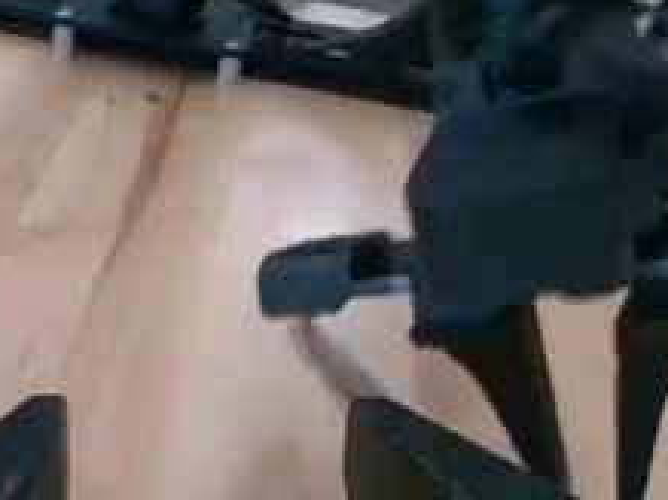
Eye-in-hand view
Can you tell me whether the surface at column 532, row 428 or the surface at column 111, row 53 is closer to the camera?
The surface at column 532, row 428
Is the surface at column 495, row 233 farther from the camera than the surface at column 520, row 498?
Yes
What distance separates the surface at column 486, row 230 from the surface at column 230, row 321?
17.9 cm
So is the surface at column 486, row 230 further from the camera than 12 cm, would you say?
Yes
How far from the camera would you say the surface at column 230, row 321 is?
40.5 cm
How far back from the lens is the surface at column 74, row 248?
42.5 cm
